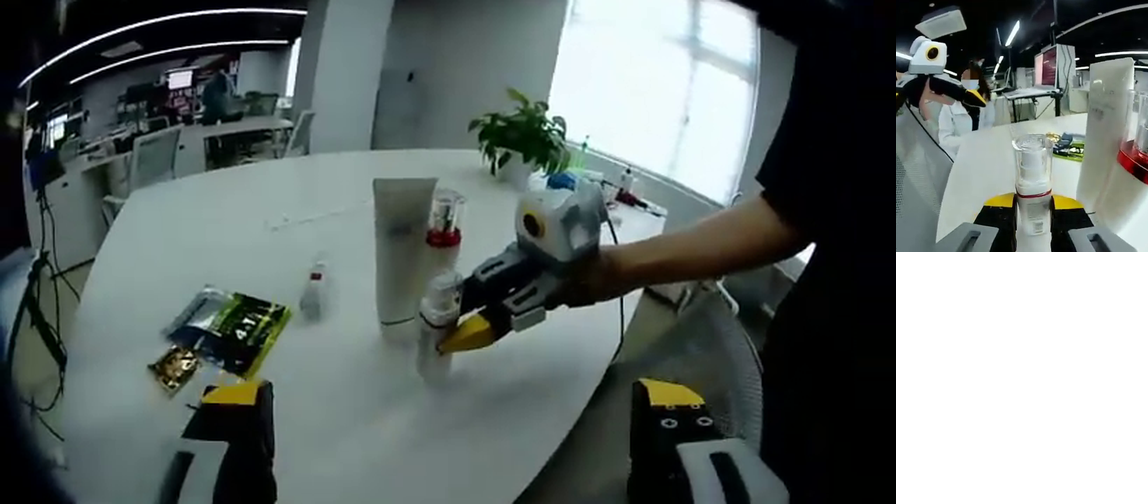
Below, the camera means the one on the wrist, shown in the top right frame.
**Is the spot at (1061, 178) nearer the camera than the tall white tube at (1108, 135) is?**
no

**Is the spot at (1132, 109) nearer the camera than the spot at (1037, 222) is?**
yes

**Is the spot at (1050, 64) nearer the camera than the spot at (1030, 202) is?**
no

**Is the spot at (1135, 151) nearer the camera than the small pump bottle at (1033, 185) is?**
yes

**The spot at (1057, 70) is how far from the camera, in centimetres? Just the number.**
57.7

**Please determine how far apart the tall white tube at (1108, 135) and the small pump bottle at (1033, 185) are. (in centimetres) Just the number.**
6.8

